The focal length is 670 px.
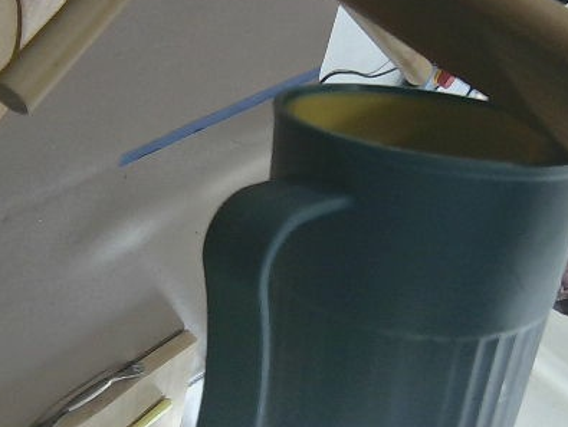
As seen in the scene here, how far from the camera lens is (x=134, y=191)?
1.467ft

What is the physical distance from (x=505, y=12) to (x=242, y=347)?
8.9 cm

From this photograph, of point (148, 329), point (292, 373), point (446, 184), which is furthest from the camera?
point (148, 329)

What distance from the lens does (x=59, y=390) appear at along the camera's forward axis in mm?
540

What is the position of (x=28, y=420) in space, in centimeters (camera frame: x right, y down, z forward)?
(-20.3, 16.5, 53.3)

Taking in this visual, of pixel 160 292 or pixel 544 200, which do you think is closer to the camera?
pixel 544 200

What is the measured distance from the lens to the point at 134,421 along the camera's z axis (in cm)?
65.9

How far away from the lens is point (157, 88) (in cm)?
39.9

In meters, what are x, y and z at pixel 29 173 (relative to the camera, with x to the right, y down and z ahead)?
(-0.137, -0.022, 0.365)

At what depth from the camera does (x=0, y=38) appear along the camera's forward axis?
293mm

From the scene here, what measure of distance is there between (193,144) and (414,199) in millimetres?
344

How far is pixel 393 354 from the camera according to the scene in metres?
0.151

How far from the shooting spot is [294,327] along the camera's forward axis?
16.0 centimetres

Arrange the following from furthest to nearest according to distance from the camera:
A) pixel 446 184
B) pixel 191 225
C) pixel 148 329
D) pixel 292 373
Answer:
pixel 148 329 → pixel 191 225 → pixel 292 373 → pixel 446 184

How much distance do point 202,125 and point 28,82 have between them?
1.038 ft

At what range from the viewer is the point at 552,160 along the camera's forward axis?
15.1 cm

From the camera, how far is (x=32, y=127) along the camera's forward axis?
346 mm

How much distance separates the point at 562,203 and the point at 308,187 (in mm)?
55

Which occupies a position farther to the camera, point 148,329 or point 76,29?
point 148,329

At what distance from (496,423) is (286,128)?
3.60 inches

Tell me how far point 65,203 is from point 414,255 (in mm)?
307

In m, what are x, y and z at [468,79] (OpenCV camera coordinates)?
(0.042, -0.030, 0.151)
